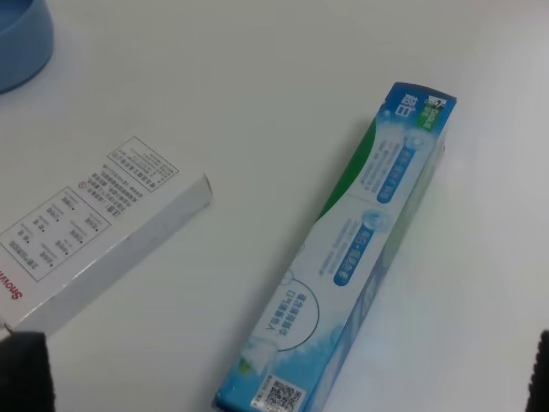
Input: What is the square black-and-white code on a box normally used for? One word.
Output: Scanning
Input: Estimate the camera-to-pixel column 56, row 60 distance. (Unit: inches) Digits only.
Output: 17.8
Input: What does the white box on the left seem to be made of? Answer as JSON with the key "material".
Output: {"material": "cardboard"}
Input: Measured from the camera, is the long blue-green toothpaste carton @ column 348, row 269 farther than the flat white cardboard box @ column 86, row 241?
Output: nope
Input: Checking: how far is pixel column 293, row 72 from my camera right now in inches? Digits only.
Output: 17.0
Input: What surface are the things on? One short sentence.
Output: They are on a plain, smooth, whitish surface.
